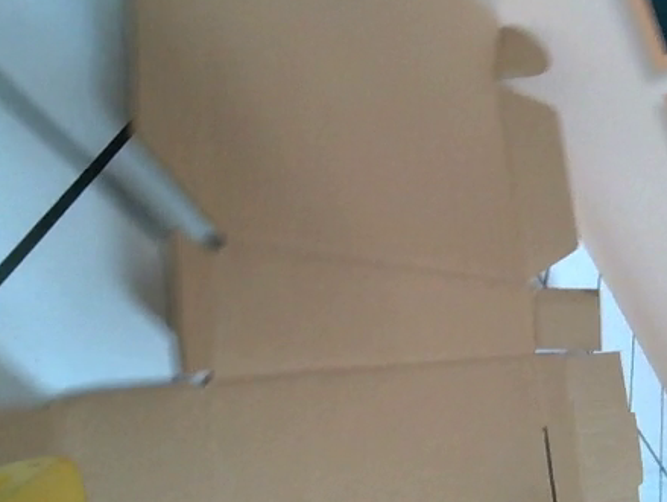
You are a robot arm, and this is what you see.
### The spot at (614, 314) to the spot at (359, 171), how far (centimeters)? Roughly is fine.
39 centimeters

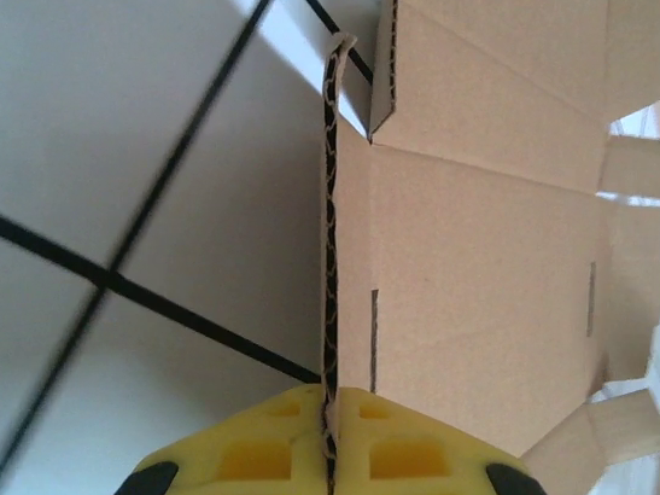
### The spot at (577, 252) to the spot at (629, 263), how far (centimeters)? Roughly is fine.
10 centimeters

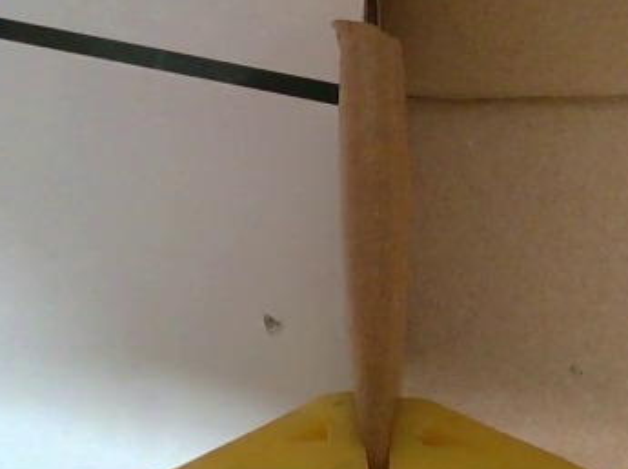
### The spot at (323, 180) to the spot at (348, 449), how far (centimeters)? Roughly is fine.
7 centimeters

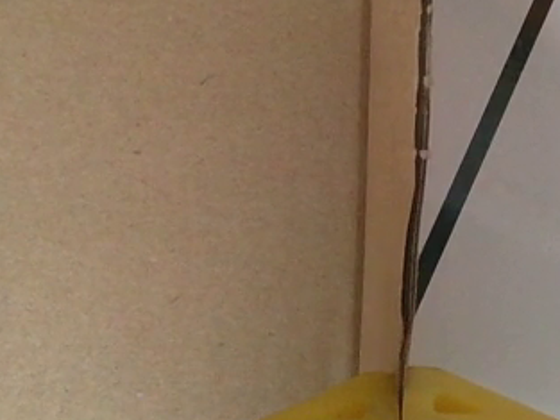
### The spot at (526, 231) to the spot at (25, 311), how far (centimeters)? Roughly is fine.
10 centimeters

